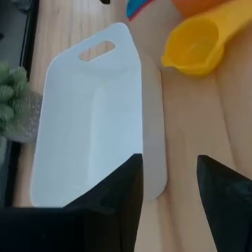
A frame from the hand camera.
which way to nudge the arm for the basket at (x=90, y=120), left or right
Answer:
left
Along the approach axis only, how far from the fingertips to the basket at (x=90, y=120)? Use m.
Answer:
0.224 meters
